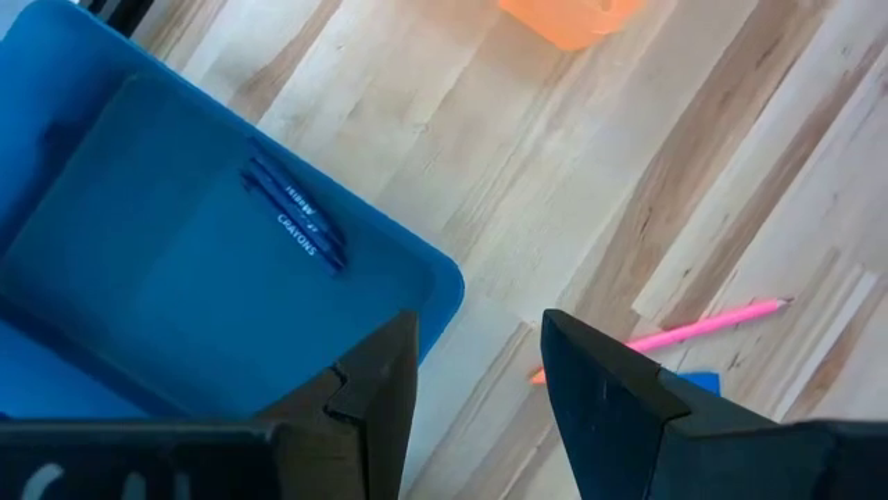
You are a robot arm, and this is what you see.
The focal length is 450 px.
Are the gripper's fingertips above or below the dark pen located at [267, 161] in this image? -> below
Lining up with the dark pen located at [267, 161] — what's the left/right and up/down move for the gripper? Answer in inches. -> 4.9 in left; 0.5 in up
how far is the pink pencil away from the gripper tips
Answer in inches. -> approximately 11.1 in
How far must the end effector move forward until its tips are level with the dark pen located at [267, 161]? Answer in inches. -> approximately 7.5 in
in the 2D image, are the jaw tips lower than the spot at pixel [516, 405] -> no
